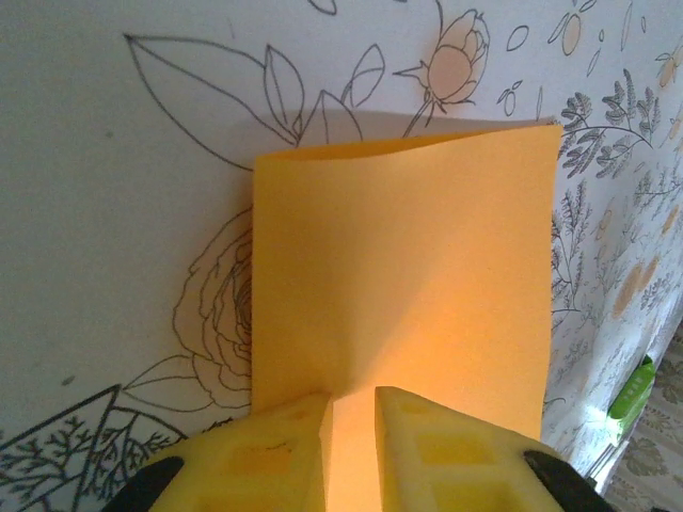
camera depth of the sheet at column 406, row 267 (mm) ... 90
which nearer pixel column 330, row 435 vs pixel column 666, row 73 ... pixel column 330, row 435
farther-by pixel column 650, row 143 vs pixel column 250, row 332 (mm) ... 107
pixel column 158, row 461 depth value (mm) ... 63
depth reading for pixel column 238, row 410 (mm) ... 77
